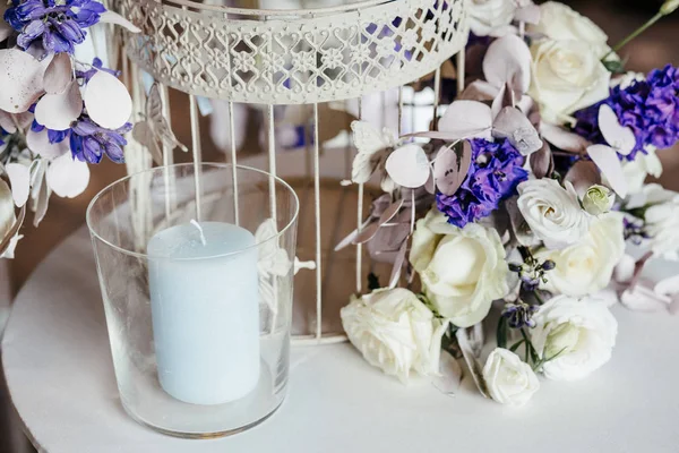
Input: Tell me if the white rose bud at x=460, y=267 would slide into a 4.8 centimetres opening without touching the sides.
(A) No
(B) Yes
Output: (A) No
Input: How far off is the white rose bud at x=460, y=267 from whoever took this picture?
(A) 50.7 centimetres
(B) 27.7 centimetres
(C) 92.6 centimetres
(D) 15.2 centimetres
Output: (C) 92.6 centimetres
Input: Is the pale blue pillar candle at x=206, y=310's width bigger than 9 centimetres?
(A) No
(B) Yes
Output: (A) No
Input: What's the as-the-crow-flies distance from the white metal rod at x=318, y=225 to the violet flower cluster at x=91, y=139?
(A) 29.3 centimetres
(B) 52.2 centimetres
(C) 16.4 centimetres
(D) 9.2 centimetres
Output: (C) 16.4 centimetres
